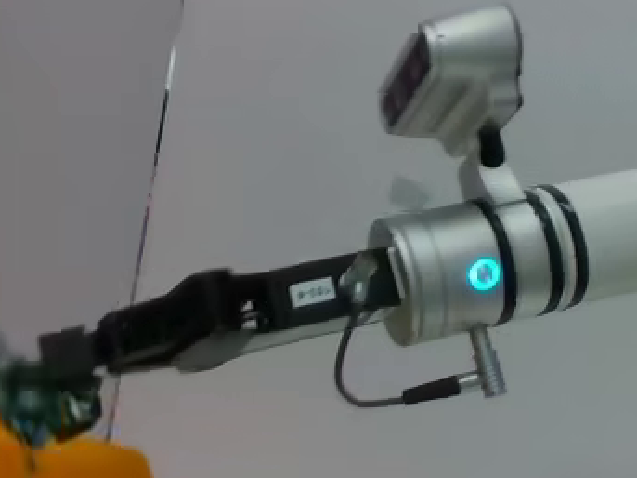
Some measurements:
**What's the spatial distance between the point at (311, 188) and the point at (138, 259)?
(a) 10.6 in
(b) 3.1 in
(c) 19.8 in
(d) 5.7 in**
d

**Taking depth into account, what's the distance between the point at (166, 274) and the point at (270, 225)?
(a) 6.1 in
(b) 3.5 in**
b

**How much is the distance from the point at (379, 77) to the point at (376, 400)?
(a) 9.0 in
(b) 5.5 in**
a

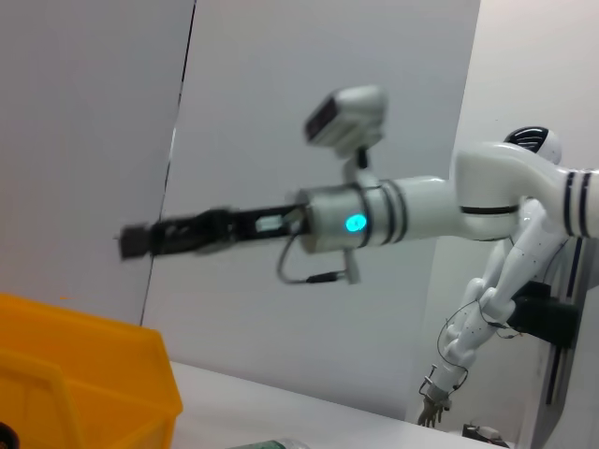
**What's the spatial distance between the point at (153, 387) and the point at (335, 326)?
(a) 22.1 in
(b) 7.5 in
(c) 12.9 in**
c

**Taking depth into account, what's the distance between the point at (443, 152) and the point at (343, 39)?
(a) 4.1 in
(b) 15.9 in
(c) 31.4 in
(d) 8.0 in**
d

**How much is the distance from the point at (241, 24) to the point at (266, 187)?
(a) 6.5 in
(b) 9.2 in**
b

